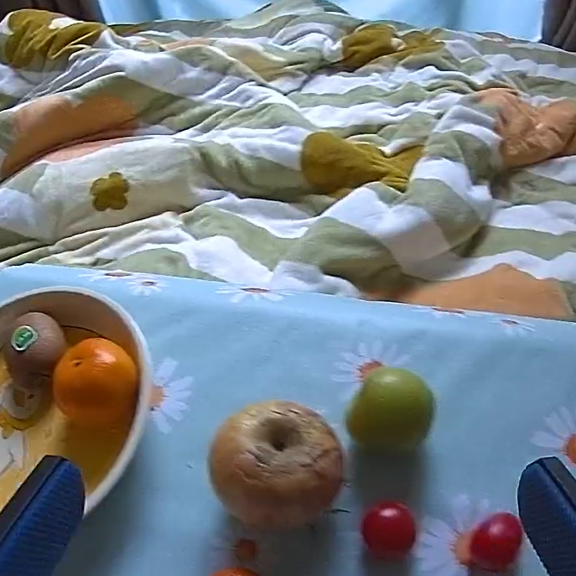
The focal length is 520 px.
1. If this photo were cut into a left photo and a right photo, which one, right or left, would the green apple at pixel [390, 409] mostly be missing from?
left
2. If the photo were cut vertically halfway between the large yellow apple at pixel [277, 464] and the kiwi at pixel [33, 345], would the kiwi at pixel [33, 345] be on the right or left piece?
left
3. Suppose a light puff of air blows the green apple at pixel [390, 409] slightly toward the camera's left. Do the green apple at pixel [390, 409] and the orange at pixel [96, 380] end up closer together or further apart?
closer together
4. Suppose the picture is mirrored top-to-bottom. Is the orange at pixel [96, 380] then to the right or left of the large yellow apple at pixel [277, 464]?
left
